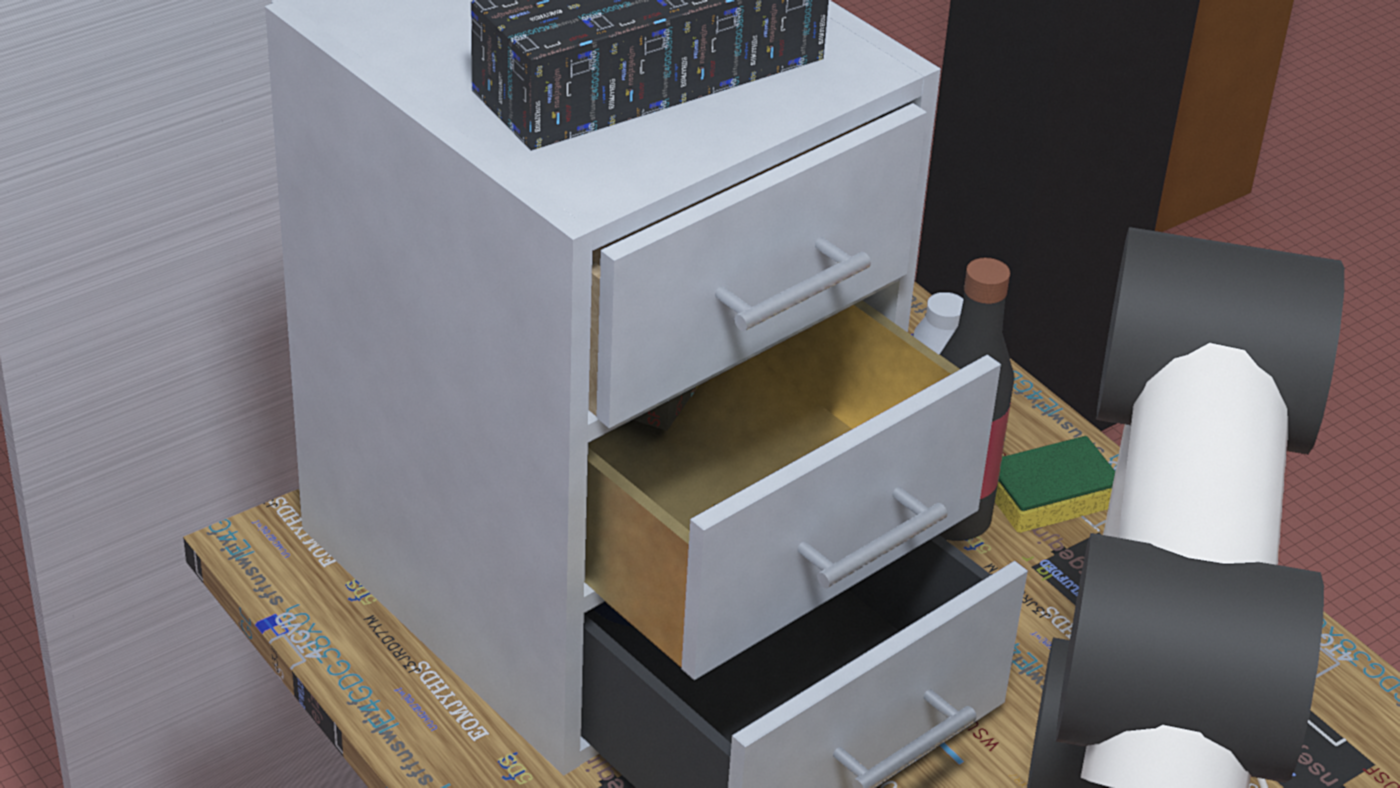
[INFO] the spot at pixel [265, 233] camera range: 2.21m
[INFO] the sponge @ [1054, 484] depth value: 1.95m
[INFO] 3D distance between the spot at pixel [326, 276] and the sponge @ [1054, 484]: 0.58m
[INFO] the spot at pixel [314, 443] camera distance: 1.84m
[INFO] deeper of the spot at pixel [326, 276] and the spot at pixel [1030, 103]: the spot at pixel [1030, 103]
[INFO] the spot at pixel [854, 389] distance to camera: 1.76m
